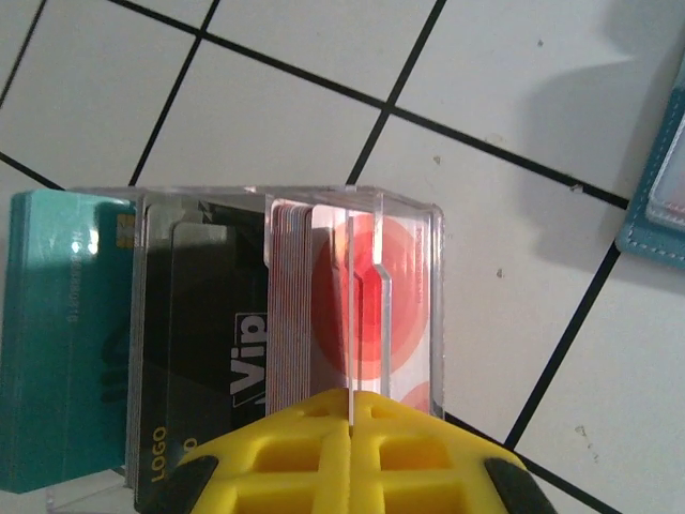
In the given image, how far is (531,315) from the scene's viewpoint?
156 millimetres

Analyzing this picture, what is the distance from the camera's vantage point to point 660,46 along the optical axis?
5.91 inches

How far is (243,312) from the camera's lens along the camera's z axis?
136 mm

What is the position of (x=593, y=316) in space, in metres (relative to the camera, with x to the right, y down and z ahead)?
(0.091, 0.020, 0.151)

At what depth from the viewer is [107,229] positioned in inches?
5.22

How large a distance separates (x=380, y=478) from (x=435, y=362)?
109 millimetres

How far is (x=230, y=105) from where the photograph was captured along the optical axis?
7.59 inches

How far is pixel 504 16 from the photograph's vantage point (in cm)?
16.5

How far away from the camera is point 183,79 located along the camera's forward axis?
20.0cm

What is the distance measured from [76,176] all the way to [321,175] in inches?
5.14

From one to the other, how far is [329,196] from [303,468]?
7.8 centimetres

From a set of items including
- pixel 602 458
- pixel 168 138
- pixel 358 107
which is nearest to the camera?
pixel 602 458

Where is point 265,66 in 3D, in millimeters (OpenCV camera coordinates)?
(-34, -87, 190)

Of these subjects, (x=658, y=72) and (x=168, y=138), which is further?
(x=168, y=138)

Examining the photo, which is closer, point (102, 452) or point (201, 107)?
point (102, 452)

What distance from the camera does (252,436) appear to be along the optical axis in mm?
71

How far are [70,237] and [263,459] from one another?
0.097 m
